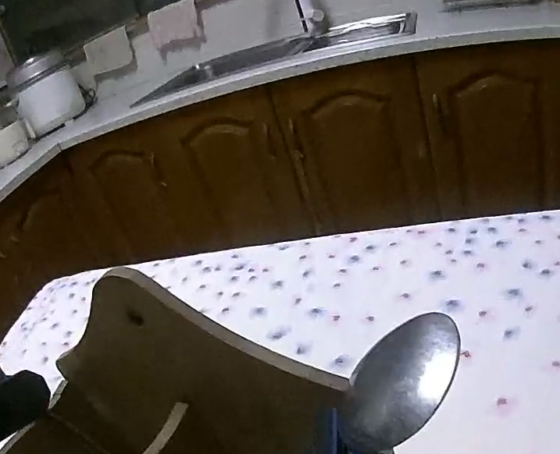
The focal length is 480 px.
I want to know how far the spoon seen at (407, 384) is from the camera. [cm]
9.8cm

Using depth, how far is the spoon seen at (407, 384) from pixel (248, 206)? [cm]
125.5cm

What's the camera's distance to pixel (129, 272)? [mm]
139mm

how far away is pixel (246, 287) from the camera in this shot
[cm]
44.6cm

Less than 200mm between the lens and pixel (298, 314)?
no

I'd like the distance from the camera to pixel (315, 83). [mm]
1112mm

